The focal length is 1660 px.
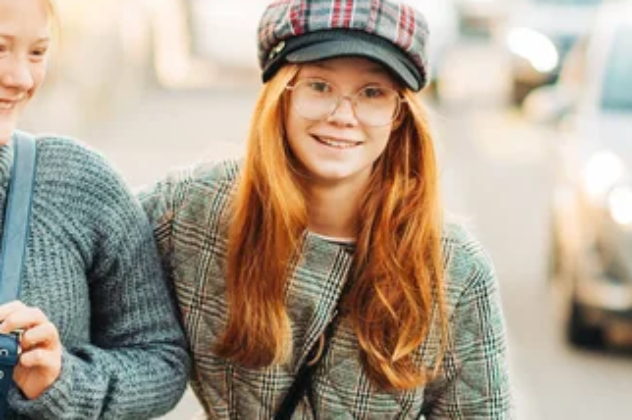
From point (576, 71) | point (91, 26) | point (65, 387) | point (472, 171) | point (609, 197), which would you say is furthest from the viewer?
point (91, 26)

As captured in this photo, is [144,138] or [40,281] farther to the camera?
[144,138]

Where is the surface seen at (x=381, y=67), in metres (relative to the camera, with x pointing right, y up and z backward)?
(0.10, 0.22, -2.61)

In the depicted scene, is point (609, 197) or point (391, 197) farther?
point (609, 197)

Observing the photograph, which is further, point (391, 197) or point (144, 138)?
point (144, 138)

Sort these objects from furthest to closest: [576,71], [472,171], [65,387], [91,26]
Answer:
[91,26], [472,171], [576,71], [65,387]

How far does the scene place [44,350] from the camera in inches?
91.9

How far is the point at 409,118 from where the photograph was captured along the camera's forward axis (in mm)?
2676

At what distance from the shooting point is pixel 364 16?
2557mm

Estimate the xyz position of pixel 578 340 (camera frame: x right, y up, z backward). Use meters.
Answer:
(1.27, -0.63, -8.11)

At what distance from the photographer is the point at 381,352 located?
103 inches

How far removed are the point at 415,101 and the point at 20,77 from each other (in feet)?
2.13

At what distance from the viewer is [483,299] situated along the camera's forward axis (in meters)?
2.69

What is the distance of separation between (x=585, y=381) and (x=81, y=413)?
5345mm

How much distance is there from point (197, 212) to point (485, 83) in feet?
55.3

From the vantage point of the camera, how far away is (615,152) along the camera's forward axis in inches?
312

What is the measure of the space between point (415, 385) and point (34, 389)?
2.01 ft

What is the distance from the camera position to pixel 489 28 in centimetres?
2373

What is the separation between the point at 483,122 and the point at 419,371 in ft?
44.8

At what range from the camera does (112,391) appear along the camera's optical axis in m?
2.49

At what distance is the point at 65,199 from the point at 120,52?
15.4 meters

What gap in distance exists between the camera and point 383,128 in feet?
8.65

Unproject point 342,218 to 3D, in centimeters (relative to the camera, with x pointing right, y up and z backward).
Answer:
(4, -1, -272)
